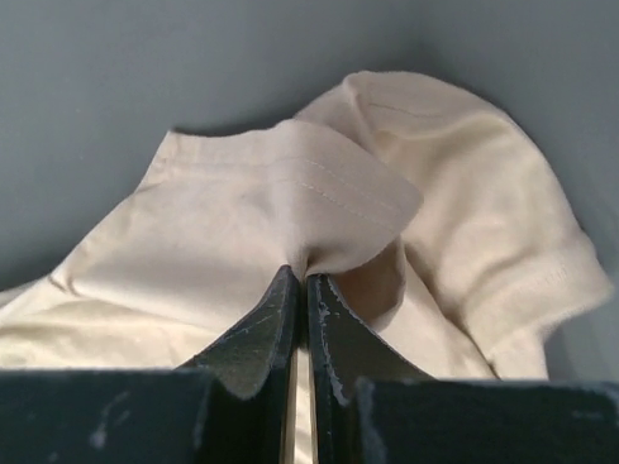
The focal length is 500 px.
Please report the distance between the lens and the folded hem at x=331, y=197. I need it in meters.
0.164 m

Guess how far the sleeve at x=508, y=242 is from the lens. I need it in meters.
0.200 m

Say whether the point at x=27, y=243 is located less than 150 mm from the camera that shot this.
no

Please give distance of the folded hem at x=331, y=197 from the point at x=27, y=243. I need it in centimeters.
27.3 cm

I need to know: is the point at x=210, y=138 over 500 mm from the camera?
no

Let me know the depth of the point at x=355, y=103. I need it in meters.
0.194 m

